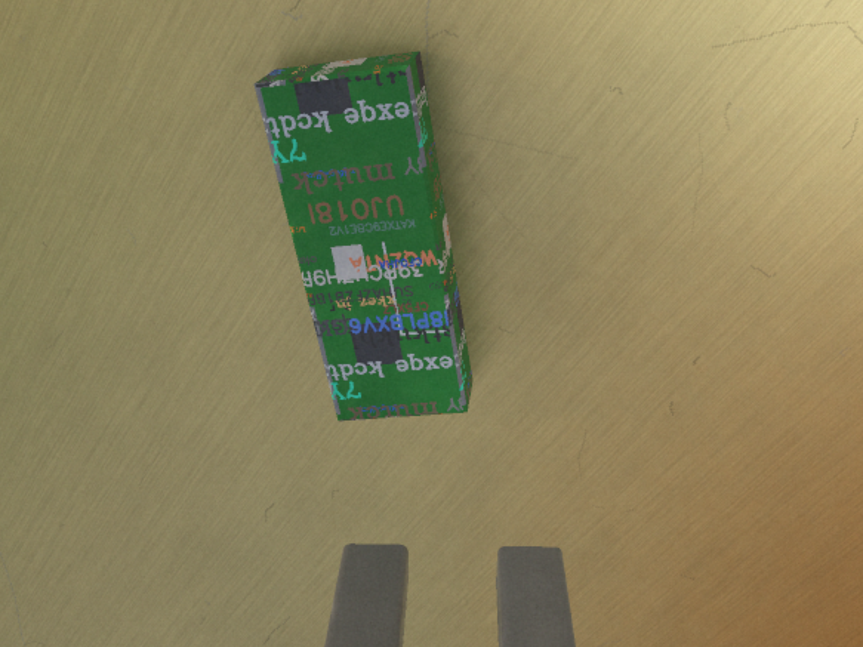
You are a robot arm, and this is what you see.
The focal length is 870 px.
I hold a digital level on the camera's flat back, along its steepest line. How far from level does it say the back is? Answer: 29 degrees
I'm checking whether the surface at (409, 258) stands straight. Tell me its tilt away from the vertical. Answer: 90 degrees
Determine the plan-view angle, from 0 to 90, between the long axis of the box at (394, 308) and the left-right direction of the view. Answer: 81 degrees
